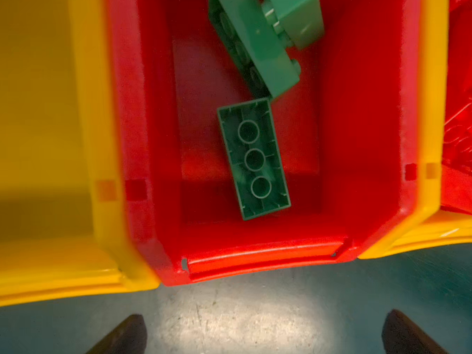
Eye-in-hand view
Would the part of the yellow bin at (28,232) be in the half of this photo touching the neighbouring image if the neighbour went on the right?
no
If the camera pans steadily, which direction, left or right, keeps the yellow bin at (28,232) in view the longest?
left
